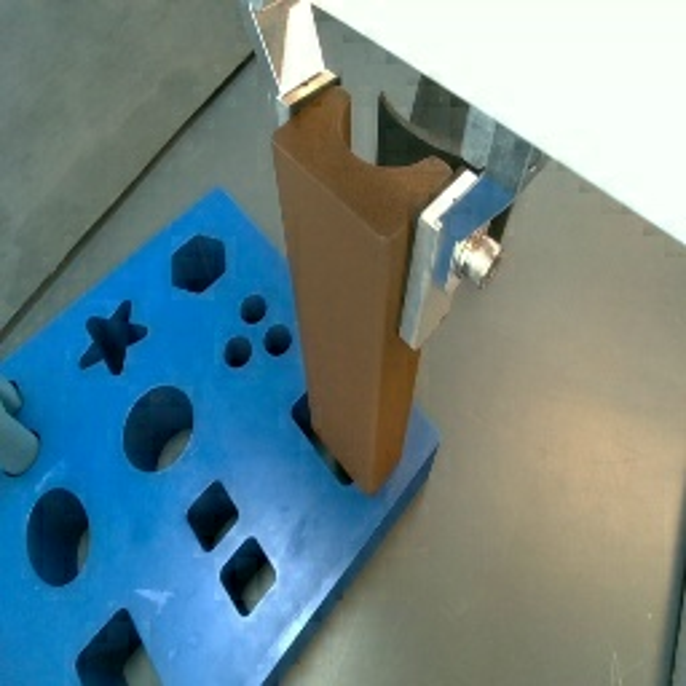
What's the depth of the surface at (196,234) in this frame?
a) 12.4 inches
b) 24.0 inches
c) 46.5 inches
a) 12.4 inches

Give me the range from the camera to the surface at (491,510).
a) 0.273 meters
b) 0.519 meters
a) 0.273 meters

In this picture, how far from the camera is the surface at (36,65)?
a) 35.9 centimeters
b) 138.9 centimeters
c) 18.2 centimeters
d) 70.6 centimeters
a) 35.9 centimeters

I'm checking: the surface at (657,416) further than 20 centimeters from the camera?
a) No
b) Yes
b) Yes

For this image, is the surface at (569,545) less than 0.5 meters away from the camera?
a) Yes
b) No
a) Yes

